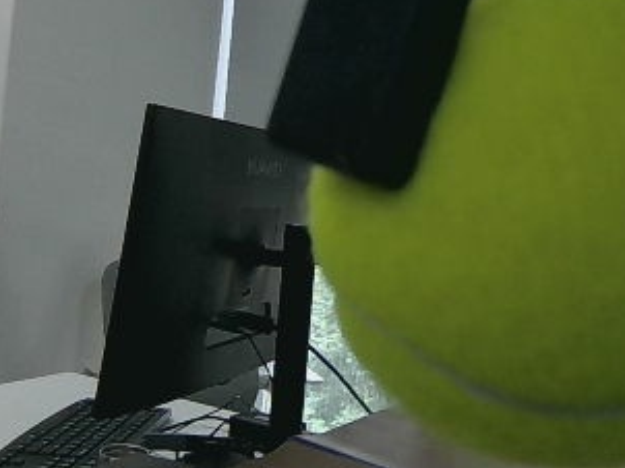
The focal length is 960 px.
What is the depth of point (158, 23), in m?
2.598
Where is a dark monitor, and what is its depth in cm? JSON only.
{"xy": [212, 299], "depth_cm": 110.7}
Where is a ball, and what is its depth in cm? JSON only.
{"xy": [592, 272], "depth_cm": 10.8}
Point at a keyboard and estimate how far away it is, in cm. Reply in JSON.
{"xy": [61, 448], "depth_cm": 120.5}
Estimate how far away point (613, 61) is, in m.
0.107
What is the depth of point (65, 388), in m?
1.538
